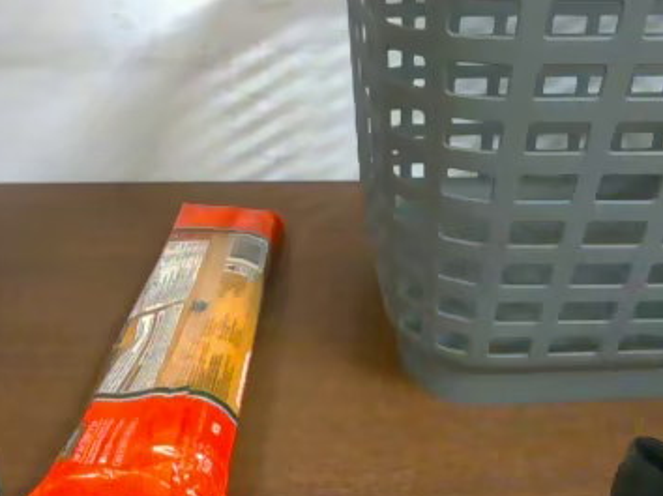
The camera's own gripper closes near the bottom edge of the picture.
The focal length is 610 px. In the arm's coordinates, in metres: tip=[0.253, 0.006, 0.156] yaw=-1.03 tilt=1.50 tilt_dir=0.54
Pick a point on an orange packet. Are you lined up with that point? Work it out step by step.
Orange packet: at (171, 373)
Spot straight below the gripper: below the image
Error right in the image ≈ -0.075 m
Error up in the image ≈ 0.177 m
Image right, in the arm's axes = (cos(yaw), sin(yaw)) = (cos(-1.03), sin(-1.03)) = (0.515, -0.857)
Image up, in the arm's axes = (-sin(yaw), cos(yaw)) = (0.857, 0.515)
Move = error right × image right + error up × image up = -0.075 × (0.515, -0.857) + 0.177 × (0.857, 0.515) = (0.113, 0.155) m
New position = tip + move = (0.253, 0.006) + (0.113, 0.155) = (0.366, 0.161) m
Distance to move = √(0.113² + 0.155²) = 0.192 m
Lined up (within 0.02 m)? 0.192 ≥ 0.02, so no
